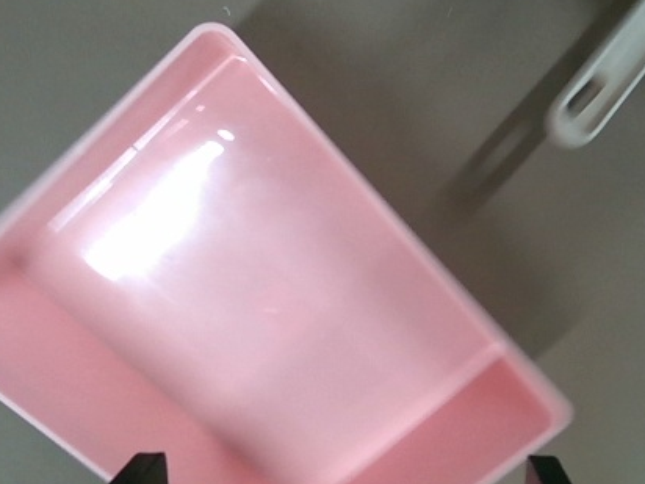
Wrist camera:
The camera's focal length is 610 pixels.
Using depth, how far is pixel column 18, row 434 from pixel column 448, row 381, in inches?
13.2 in
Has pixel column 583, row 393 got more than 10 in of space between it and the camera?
yep
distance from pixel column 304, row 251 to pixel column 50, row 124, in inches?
7.4 in
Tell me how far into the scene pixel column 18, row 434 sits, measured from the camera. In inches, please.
19.0 in
